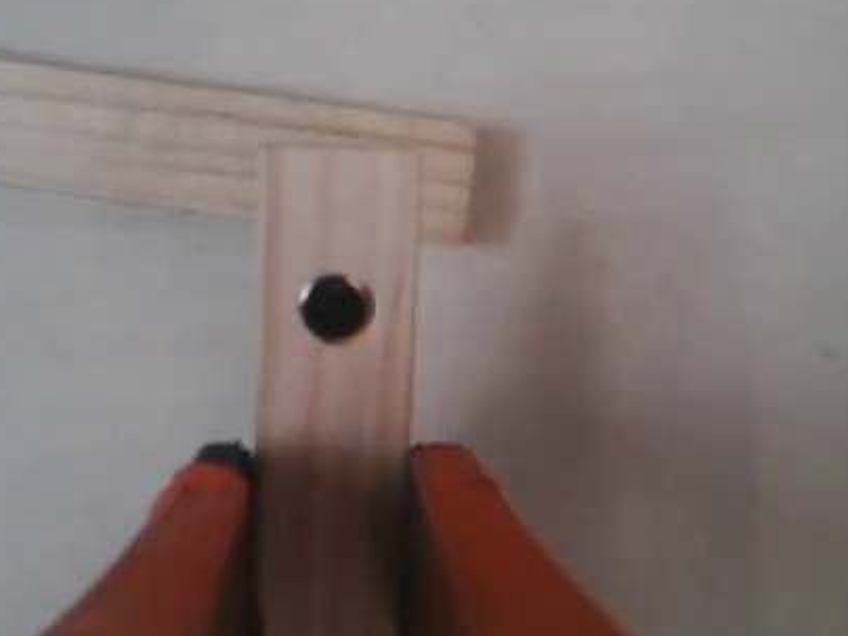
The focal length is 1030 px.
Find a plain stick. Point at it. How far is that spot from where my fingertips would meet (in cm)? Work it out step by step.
Where the fingertips would meet: at (334, 519), depth ≈ 12.0 cm
Plain stick: at (51, 133), depth ≈ 15.0 cm
Forward = object depth − fingertip depth = 15.0 − 12.0 = 3.0 cm
Right of the fingertips ≈ -4.1 cm
Down from the fingertips ≈ -4.8 cm
Straight-line distance = √(forward² + right² + down²) = √(3.0² + (-4.1)² + (-4.8)²) = 7.0 cm
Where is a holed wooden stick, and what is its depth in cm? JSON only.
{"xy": [336, 418], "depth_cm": 10.4}
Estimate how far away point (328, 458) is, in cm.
10.5
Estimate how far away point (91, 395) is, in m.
0.15
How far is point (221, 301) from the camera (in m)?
0.15
